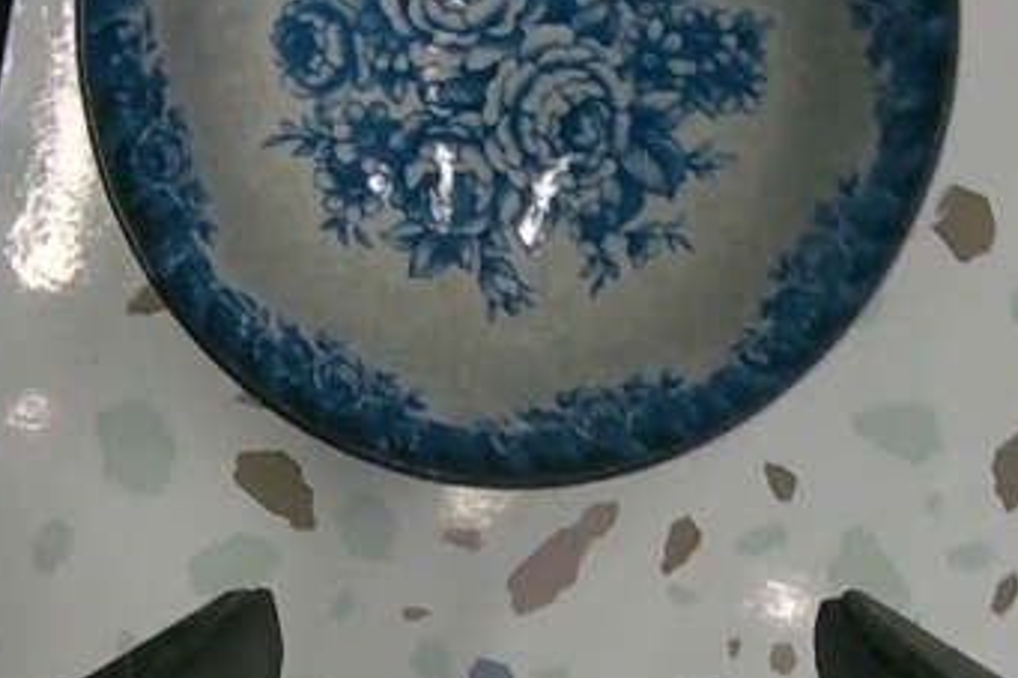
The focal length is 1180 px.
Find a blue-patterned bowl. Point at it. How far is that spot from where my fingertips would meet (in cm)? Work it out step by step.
Where the fingertips would meet: pixel (540, 620), depth: about 14.9 cm
Blue-patterned bowl: pixel (517, 73), depth: about 20.1 cm
Forward = object depth - fingertip depth = 20.1 - 14.9 = 5.2 cm
Right of the fingertips: about -0.4 cm
Down from the fingertips: about -8.7 cm
Distance = sqrt(forward^2 + right^2 + down^2) = sqrt(5.2^2 + (-0.4)^2 + (-8.7)^2) = 10.1 cm
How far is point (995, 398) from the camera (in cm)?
25.0
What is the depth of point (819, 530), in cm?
25.6
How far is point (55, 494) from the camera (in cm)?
22.7
